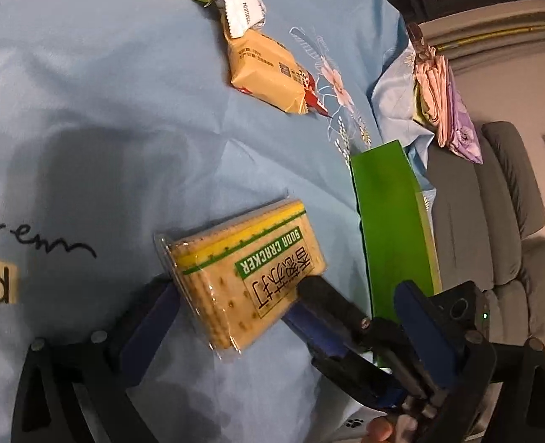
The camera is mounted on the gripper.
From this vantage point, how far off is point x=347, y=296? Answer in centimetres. 22.8
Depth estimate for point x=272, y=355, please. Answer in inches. 5.4
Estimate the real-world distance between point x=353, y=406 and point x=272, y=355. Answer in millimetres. 140
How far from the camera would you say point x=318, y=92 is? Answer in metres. 0.307
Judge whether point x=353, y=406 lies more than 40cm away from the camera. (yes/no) No
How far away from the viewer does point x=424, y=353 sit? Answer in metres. 0.078
